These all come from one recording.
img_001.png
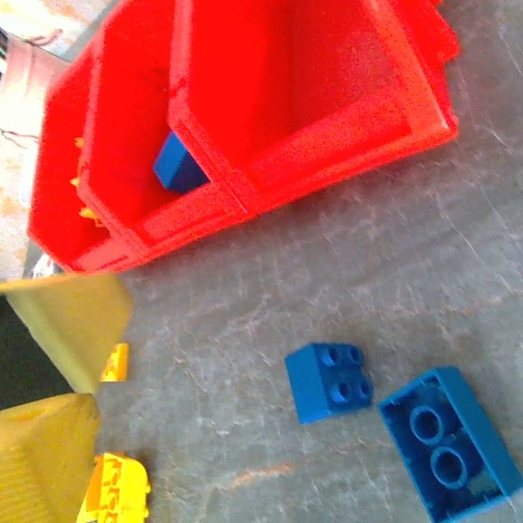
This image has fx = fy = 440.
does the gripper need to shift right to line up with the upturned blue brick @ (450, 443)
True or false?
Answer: true
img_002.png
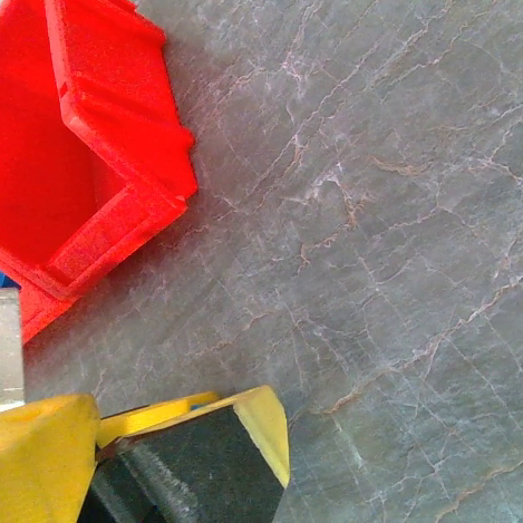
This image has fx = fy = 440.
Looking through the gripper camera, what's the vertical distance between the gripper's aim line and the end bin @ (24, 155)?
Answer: up 0.2 centimeters
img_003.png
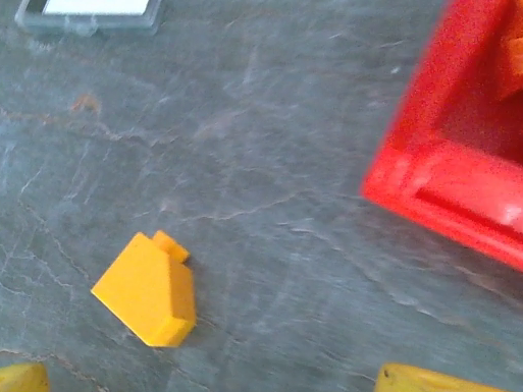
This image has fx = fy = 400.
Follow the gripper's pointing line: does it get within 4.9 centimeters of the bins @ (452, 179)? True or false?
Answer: false
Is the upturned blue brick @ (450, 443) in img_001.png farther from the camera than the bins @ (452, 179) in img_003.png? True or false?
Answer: true
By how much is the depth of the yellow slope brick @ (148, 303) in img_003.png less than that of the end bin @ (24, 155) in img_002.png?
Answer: 15.5 centimeters
